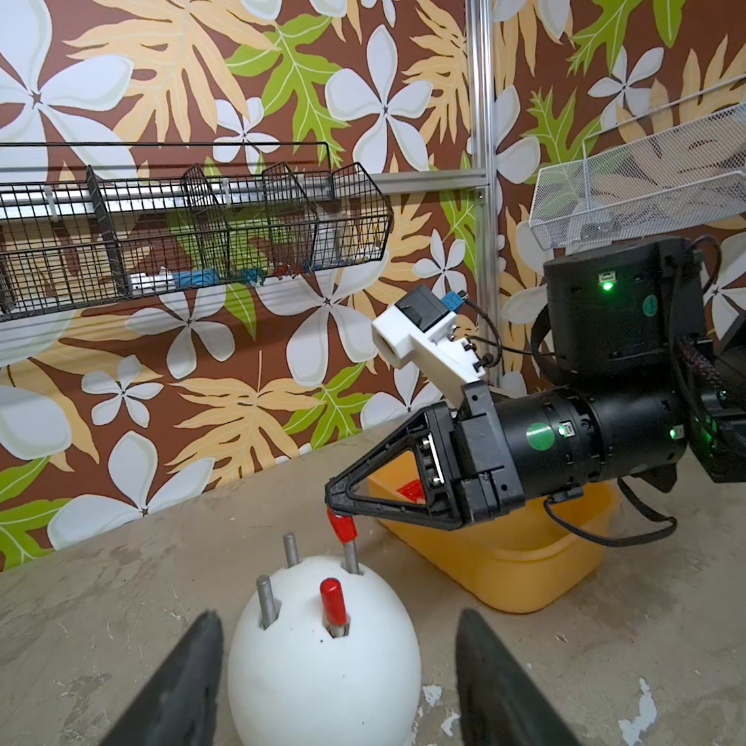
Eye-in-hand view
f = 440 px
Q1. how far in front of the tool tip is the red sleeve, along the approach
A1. 9.5 cm.

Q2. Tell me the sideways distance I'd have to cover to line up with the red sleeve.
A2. Left by 0.5 cm.

